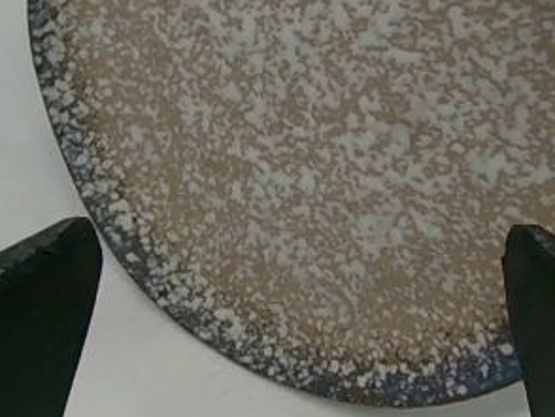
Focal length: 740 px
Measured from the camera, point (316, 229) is 12.3 in away.
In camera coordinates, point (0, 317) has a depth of 4.4 in.
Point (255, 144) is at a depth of 12.3 in.
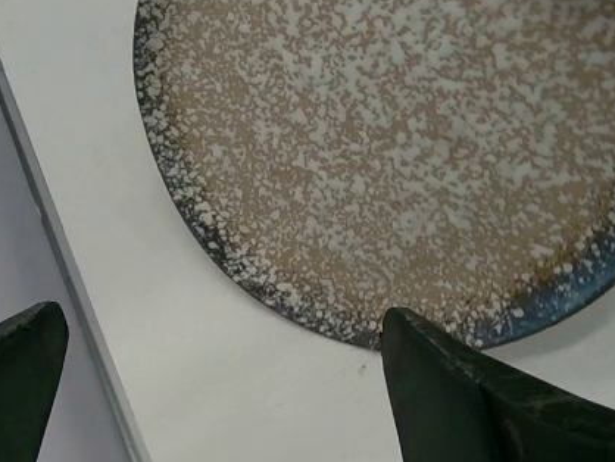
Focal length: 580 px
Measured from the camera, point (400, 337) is 5.3 in away.
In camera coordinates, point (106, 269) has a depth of 16.6 in.
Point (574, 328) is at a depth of 12.5 in.
